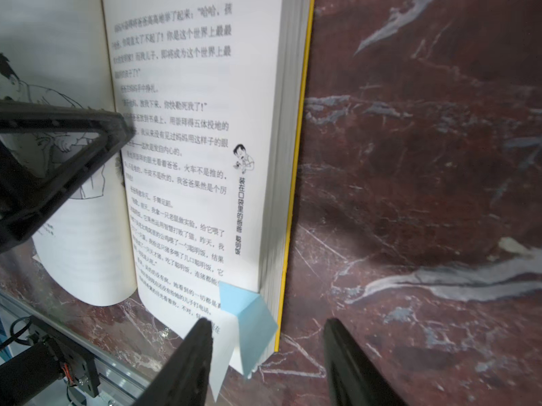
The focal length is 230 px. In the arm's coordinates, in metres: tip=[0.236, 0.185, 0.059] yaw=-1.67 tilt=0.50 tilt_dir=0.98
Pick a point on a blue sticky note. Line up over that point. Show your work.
Blue sticky note: at (242, 302)
Where the gripper would land: (305, 268)
Offset right in the picture ≈ -0.027 m
Offset up in the picture ≈ -0.011 m
Picture right, in the arm's axes = (cos(yaw), sin(yaw)) = (cos(-1.67), sin(-1.67)) = (-0.099, -0.995)
Picture up, in the arm's axes = (-sin(yaw), cos(yaw)) = (0.995, -0.099)
Move = offset right × picture right + offset up × picture up = -0.027 × (-0.099, -0.995) + (-0.011) × (0.995, -0.099) = (-0.008, 0.028) m
New position = tip + move = (0.236, 0.185) + (-0.008, 0.028) = (0.228, 0.213) m
Distance to move = √((-0.008)² + 0.028²) = 0.029 m
Lined up already (within 0.02 m)? 0.029 ≥ 0.02, so no
